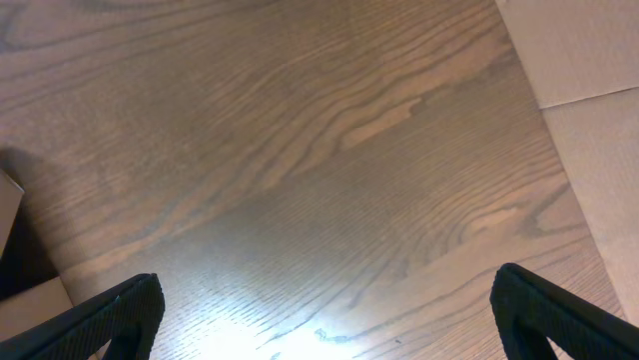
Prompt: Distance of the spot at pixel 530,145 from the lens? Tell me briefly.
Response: In camera coordinates, the spot at pixel 530,145 has a depth of 44 cm.

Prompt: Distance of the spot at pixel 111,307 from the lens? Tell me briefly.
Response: In camera coordinates, the spot at pixel 111,307 has a depth of 7 cm.

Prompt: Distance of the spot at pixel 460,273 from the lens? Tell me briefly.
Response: In camera coordinates, the spot at pixel 460,273 has a depth of 42 cm.

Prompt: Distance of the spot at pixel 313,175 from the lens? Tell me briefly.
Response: In camera coordinates, the spot at pixel 313,175 has a depth of 39 cm.

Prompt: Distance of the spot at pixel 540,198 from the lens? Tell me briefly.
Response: In camera coordinates, the spot at pixel 540,198 has a depth of 44 cm.

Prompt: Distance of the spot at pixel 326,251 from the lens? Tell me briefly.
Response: In camera coordinates, the spot at pixel 326,251 has a depth of 39 cm.

